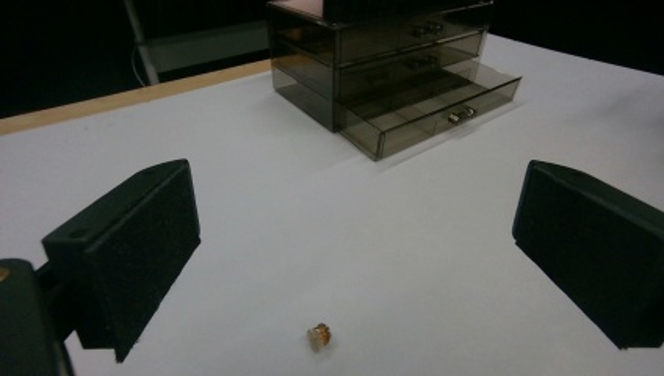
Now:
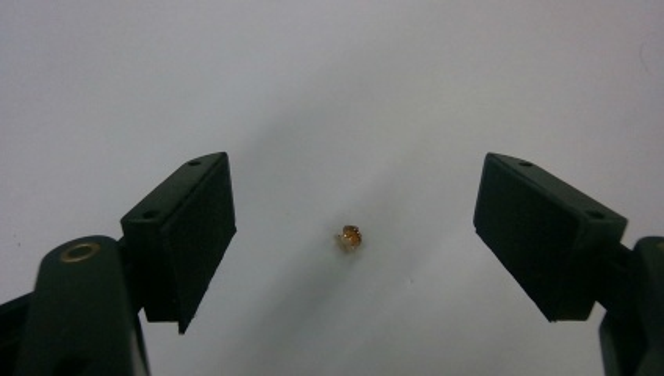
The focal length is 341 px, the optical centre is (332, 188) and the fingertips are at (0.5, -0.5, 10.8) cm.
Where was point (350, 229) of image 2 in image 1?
[322, 326]
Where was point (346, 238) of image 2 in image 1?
[317, 334]
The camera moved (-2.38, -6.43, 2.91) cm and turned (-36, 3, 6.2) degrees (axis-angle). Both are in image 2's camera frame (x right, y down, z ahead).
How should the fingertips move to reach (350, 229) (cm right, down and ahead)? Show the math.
Match in image 1: (322, 326)
Lens distortion: small
Without the rotation = (322, 326) rotated by (36, -3, -6.2) degrees = (307, 105)
Parallax in y = 105 − 229 = -124 px
Pixels from centre = 105 − 188 = -83 px
Depth = (focal length × move down − pixels from centre × move ahead) / parallax = (341 × (-6.43) − (-83) × 2.91) / (-124) = (-2192.63 − (-241.53)) / (-124) = -1951.1 / (-124) = 15.7 cm
Right of the camera = (x − centre x) × depth / focal length = (350 − 332) × 15.7 / 341 = 0.8 cm
Down from the camera = (y − centre y) × depth / focal length = (229 − 188) × 15.7 / 341 = 1.9 cm
Offset = (right, down, depth) − fingertips = (0.8, 1.9, 15.7) − (0.5, -0.5, 10.8) = (0.3, 2.4, 4.9) cm
Is that point where the fingertips would close? no
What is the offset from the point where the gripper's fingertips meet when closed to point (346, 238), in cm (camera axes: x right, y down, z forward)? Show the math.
Match in image 1: (317, 334)
Lens distortion: small
Without the rotation = (317, 334) rotated by (36, -3, -6.2) degrees = (303, 113)
Parallax in y = 113 − 238 = -125 px
Pixels from centre = 113 − 188 = -75 px
Depth = (focal length × move down − pixels from centre × move ahead) / parallax = (341 × (-6.43) − (-75) × 2.91) / (-125) = (-2192.63 − (-218.25)) / (-125) = -1974.38 / (-125) = 15.8 cm
Right of the camera = (x − centre x) × depth / focal length = (346 − 332) × 15.8 / 341 = 0.6 cm
Down from the camera = (y − centre y) × depth / focal length = (238 − 188) × 15.8 / 341 = 2.3 cm
Offset = (right, down, depth) − fingertips = (0.6, 2.3, 15.8) − (0.5, -0.5, 10.8) = (0.1, 2.8, 5.0) cm
Is that point where the fingertips would close? no
